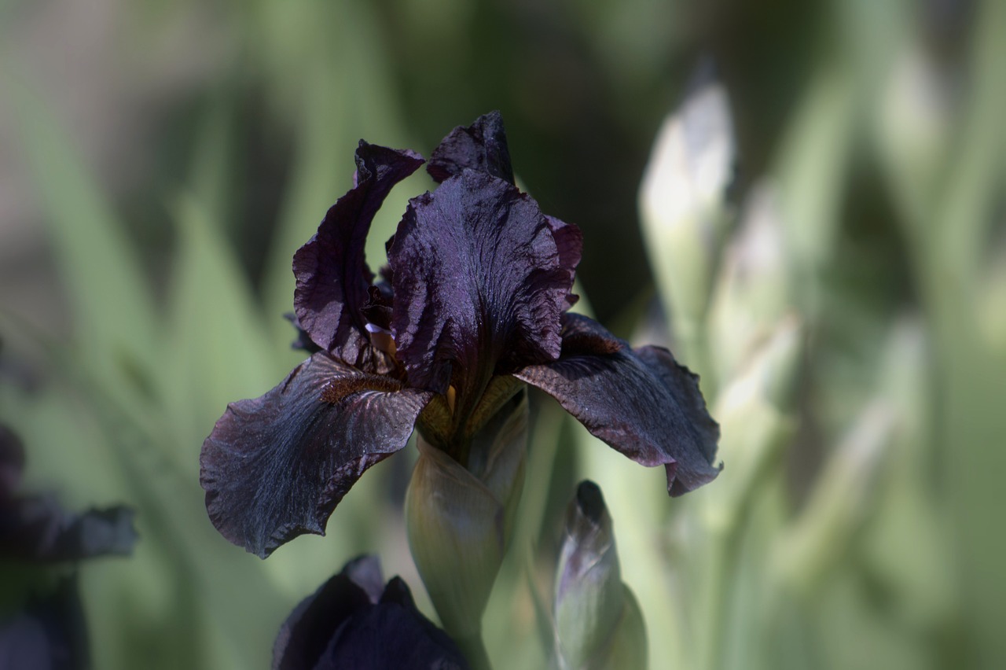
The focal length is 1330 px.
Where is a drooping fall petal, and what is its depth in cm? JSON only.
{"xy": [301, 450], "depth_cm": 25.5}
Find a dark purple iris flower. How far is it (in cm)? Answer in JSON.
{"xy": [438, 346], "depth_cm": 26.6}
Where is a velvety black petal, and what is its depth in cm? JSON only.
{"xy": [475, 285], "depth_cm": 26.9}
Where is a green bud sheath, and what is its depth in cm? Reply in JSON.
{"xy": [468, 516], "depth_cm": 28.0}
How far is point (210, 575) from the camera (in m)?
0.363
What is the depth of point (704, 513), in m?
0.383
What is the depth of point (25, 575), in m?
0.322
